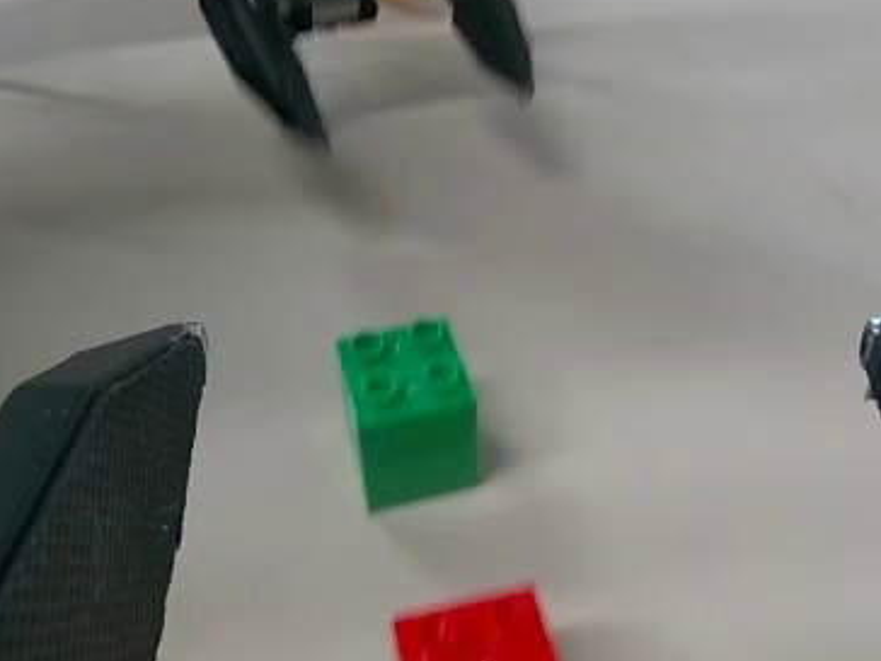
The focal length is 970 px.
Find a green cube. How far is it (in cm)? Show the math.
Position in the image: (412, 400)
Endpoints: (396, 327), (431, 495)
Apparent size = √((431 − 396)² + (495 − 327)²) = 172 px
True size ≈ 4.4 cm
Depth = focal length × true size / apparent size = 970 × 4.4 / 172 = 24.8 cm
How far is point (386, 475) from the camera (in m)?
0.240
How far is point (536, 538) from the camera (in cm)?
23.9
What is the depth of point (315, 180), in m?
0.351
